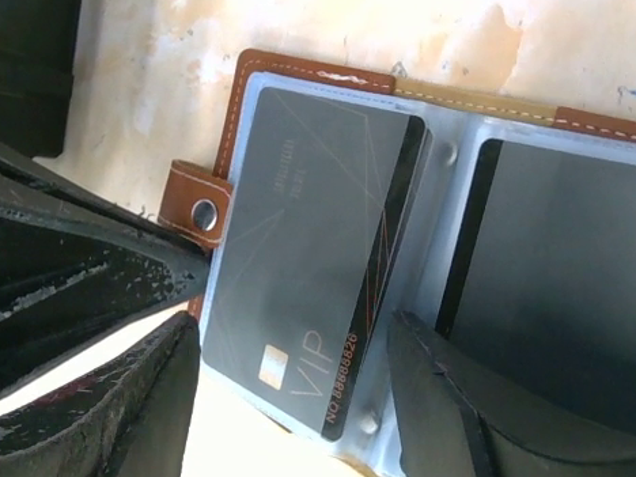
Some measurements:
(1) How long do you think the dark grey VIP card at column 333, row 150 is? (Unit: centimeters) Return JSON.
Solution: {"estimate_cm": 8.6}
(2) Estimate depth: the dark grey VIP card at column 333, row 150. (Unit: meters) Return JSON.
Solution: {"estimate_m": 0.155}
